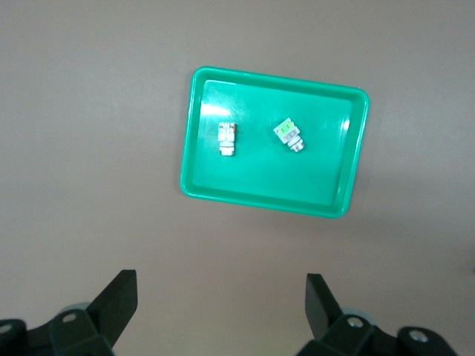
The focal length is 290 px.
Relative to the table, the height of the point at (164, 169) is 0.0 centimetres.
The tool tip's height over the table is 43.1 centimetres.
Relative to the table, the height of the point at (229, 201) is 2.2 centimetres.
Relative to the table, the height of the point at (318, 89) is 1.8 centimetres.
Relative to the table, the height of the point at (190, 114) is 2.1 centimetres.
